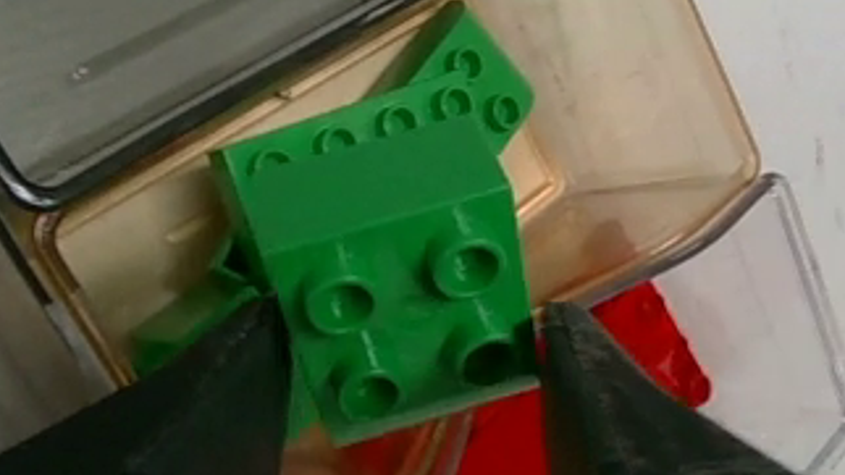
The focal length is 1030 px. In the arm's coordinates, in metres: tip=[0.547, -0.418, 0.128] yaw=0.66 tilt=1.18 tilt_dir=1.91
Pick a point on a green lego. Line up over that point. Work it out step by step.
Green lego: at (381, 242)
Spot straight below the gripper: (410, 322)
Offset right in the image: about -0.009 m
Offset up in the image: about 0.010 m
Image right, in the arm's axes = (cos(yaw), sin(yaw)) = (cos(0.66), sin(0.66)) = (0.790, 0.613)
Image up, in the arm's axes = (-sin(yaw), cos(yaw)) = (-0.613, 0.790)
Move = offset right * image right + offset up * image up = -0.009 * (0.790, 0.613) + 0.010 * (-0.613, 0.790) = (-0.013, 0.002) m
Goal = tip + move = (0.547, -0.418) + (-0.013, 0.002) = (0.534, -0.416) m
Length of the move = sqrt((-0.013)^2 + 0.002^2) = 0.013 m
Lined up already (within 0.02 m)? 0.013 < 0.02, so yes
